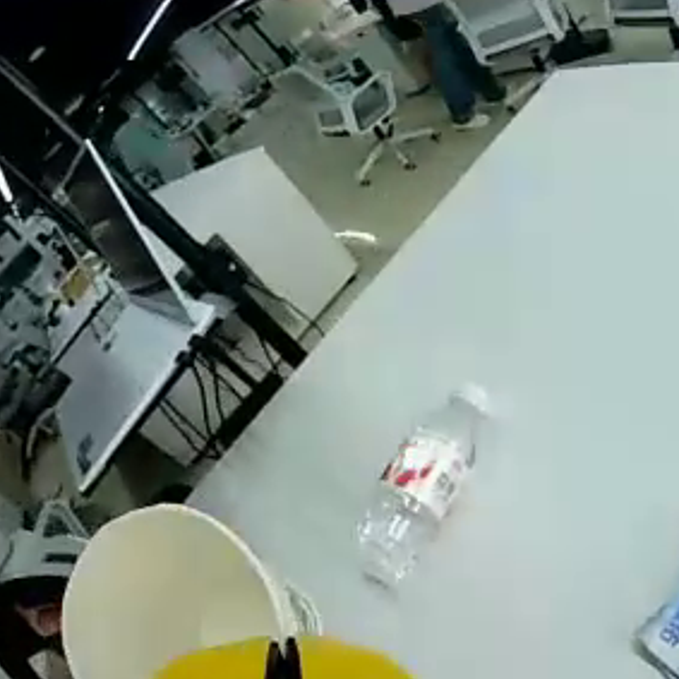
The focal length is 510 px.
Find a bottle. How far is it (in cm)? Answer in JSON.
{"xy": [423, 478], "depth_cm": 36.7}
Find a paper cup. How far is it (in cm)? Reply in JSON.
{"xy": [166, 586], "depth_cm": 15.5}
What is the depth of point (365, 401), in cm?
54.4
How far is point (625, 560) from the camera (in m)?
0.267
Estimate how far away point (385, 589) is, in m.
0.386
